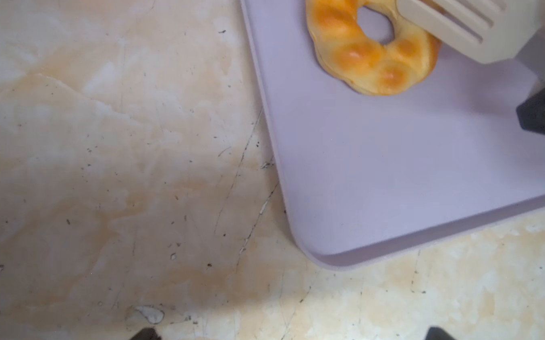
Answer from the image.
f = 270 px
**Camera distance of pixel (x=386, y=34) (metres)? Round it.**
0.22 metres

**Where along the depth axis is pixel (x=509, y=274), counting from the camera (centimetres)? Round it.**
20 centimetres

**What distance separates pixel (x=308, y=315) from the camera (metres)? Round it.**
0.17 metres

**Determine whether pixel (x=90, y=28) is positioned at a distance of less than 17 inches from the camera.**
Yes

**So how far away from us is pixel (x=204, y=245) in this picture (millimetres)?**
174 millimetres

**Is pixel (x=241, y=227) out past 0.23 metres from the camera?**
No

